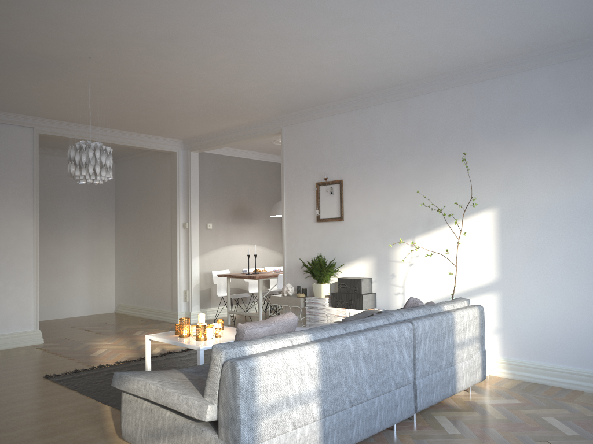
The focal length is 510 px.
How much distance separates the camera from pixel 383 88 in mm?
5273

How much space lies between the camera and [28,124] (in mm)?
6271

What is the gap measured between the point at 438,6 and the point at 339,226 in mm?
2843

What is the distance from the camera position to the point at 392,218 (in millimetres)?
5351

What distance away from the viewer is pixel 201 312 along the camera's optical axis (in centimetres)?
789

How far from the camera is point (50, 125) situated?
6447 mm

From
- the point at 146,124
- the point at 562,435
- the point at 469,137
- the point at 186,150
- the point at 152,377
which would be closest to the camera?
the point at 152,377

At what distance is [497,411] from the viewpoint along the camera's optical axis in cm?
363

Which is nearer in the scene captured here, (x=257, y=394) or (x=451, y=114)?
(x=257, y=394)

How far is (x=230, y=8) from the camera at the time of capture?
11.3 feet

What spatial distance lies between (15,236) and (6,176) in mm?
724

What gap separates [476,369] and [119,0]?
3656 millimetres

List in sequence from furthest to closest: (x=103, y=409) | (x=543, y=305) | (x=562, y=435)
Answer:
1. (x=543, y=305)
2. (x=103, y=409)
3. (x=562, y=435)

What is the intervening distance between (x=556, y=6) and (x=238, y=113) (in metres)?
3.69

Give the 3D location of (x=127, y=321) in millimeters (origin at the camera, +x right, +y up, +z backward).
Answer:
(-2639, -1435, -8026)

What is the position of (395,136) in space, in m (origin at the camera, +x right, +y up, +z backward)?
(1.03, 0.97, -5.33)

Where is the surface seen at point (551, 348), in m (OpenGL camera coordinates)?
(2.12, -0.99, -4.27)

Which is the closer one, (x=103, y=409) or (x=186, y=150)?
(x=103, y=409)

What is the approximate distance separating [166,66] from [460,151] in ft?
9.20

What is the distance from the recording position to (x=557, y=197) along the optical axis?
13.9 ft

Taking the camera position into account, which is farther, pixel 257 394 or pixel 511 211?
pixel 511 211

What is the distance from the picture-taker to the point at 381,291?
5.44 metres

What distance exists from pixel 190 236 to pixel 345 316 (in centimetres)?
331
